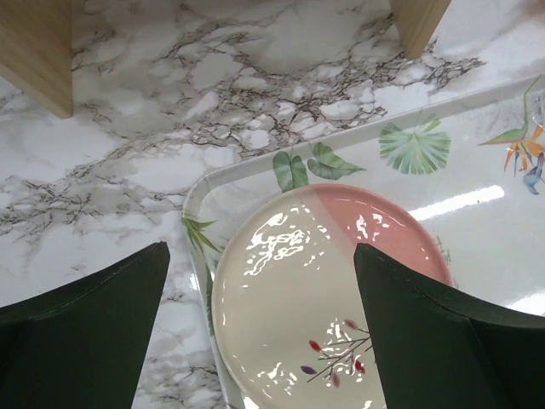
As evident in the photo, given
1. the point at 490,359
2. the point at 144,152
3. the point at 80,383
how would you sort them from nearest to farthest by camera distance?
1. the point at 490,359
2. the point at 80,383
3. the point at 144,152

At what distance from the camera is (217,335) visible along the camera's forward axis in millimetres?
296

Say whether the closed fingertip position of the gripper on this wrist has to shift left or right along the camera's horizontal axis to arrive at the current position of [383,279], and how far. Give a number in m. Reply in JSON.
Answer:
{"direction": "right", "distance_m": 0.043}

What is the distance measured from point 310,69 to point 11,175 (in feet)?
1.119

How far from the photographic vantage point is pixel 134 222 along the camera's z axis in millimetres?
329

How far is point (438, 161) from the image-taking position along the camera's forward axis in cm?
33.2

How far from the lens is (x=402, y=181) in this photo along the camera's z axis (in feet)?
1.074

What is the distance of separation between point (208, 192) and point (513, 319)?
28.9cm

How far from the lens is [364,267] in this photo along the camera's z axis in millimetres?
136

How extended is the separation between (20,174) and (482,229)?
0.474m

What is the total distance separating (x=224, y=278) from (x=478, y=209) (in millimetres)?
252

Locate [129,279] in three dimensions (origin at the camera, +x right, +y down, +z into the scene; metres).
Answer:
(-0.048, 0.024, 0.110)

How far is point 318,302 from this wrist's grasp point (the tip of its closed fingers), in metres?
0.172

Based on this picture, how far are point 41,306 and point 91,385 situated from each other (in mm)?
27

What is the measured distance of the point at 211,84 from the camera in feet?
1.196

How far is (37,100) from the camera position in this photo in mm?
329

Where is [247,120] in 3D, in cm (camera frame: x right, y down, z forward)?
(-2.9, -9.2, 35.1)

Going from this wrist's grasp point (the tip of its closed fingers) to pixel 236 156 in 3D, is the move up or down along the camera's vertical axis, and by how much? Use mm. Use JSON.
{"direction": "up", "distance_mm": 72}

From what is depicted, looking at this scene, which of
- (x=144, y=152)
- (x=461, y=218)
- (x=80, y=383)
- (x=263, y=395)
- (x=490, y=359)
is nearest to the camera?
(x=490, y=359)

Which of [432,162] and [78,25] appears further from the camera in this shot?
[78,25]

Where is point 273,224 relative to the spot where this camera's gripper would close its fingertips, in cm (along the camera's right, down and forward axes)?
(0.5, -0.4, 17.0)

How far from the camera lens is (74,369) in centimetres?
8.1

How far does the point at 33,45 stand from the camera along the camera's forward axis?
1.037 ft

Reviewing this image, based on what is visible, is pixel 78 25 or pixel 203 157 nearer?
pixel 203 157

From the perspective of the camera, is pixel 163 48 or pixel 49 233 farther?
pixel 163 48

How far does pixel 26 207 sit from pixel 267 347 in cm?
28.3

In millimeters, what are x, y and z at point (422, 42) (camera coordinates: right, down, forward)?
(152, -170, 338)
